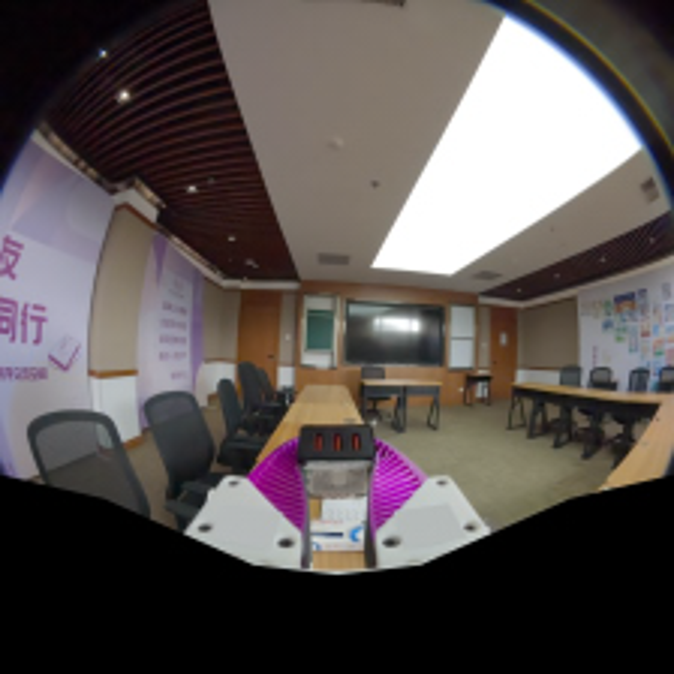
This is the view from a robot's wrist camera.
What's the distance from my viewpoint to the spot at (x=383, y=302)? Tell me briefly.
From the viewpoint of this photo, the spot at (x=383, y=302) is 222.0 inches away.
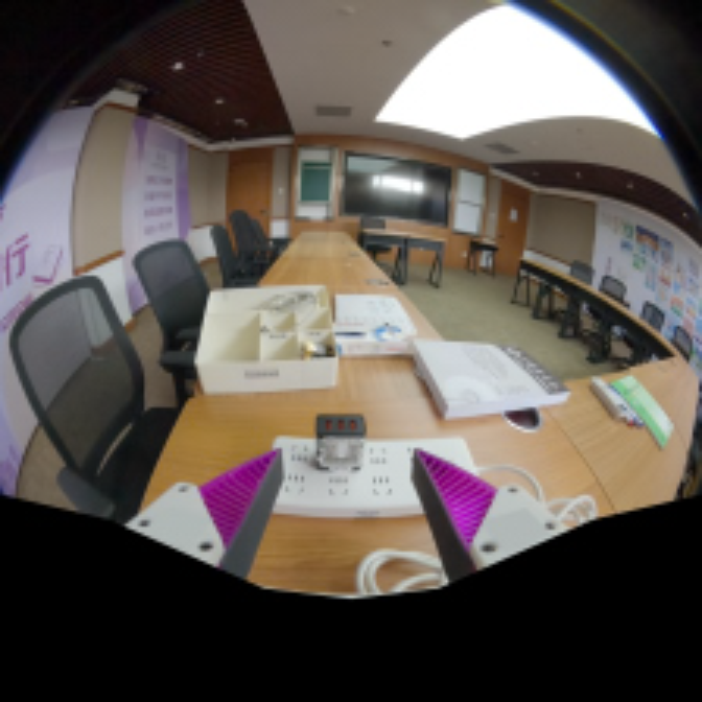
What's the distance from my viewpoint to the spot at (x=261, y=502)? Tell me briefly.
From the viewpoint of this photo, the spot at (x=261, y=502) is 3.9 inches away.
